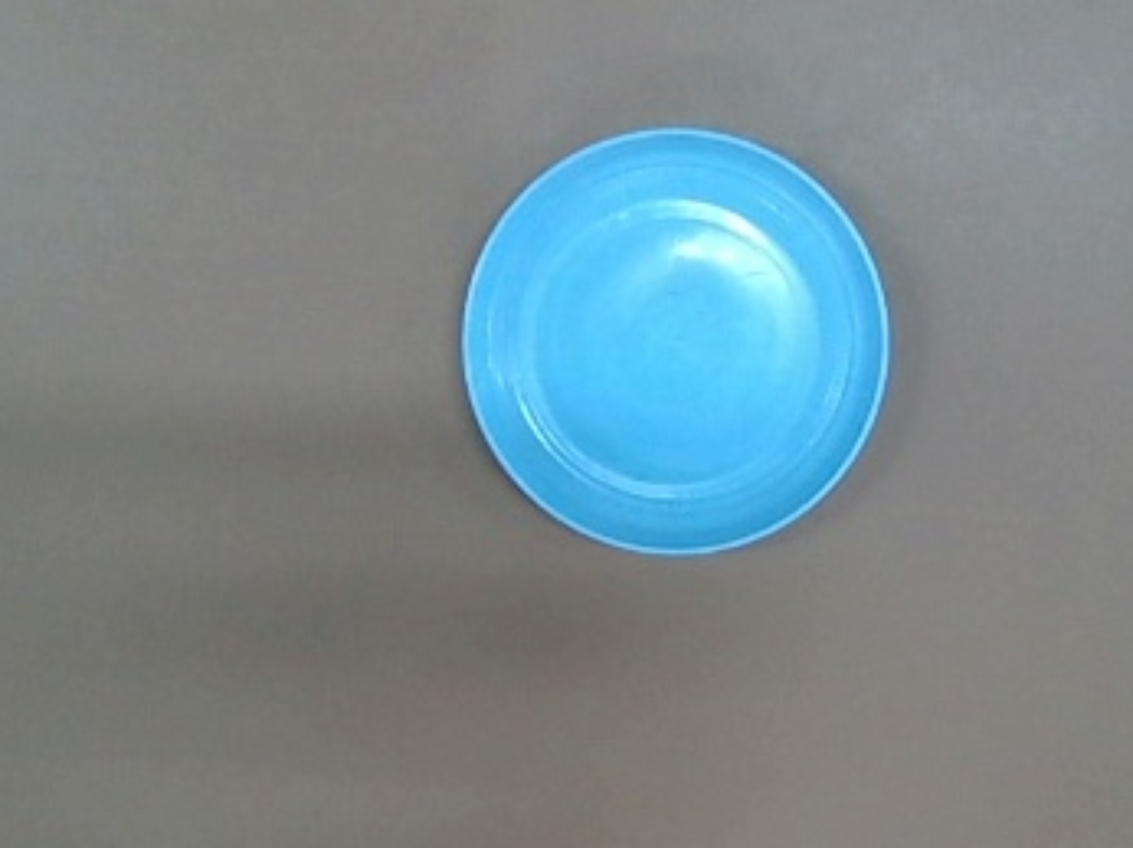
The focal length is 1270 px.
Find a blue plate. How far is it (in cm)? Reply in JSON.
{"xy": [676, 325], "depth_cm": 60.5}
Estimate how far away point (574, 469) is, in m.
0.610
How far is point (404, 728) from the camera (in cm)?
64.5
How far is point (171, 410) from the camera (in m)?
0.622
